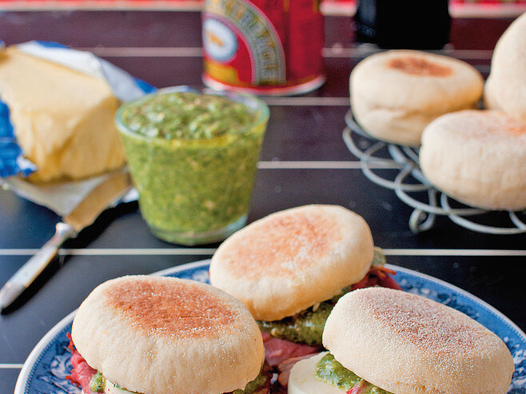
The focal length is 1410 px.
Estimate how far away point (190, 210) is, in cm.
83.0
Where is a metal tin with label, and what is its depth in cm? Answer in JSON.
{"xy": [264, 19], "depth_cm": 98.2}
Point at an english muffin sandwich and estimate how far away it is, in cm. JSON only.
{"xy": [388, 393], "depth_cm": 61.8}
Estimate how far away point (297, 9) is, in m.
0.986
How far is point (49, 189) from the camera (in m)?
0.905
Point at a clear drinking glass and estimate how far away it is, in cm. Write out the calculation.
Position in the image: (193, 160)
Opposite edges: (190, 89), (193, 244)
Apparent size = √((193 - 190)² + (244 - 89)²) = 155 px
True size ≈ 9.1 cm
Distance from the camera = focal length · true size / apparent size = 1410 · 9.1 / 155 = 82.8 cm
